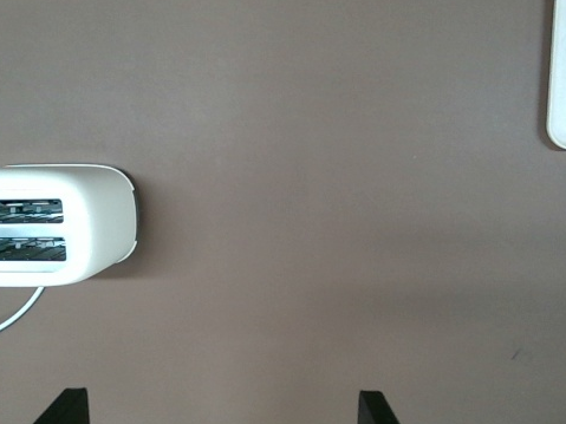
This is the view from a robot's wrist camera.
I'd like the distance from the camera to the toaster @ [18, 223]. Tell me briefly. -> 48.1 cm, roughly.
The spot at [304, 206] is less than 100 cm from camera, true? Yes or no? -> yes
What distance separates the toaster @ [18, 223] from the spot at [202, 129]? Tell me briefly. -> The distance is about 25.8 cm.
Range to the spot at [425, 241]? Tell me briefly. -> It's about 63.4 cm away.
